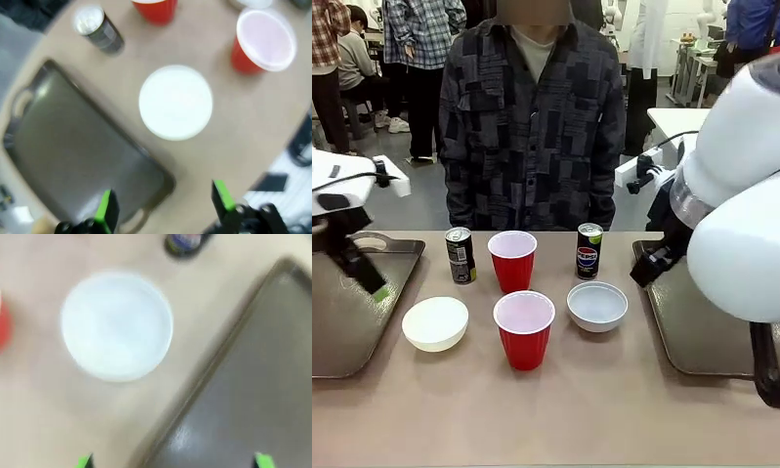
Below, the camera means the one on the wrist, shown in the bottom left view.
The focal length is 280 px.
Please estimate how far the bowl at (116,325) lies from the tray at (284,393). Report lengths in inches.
9.6

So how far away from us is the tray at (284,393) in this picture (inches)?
14.9

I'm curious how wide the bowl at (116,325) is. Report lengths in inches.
5.3

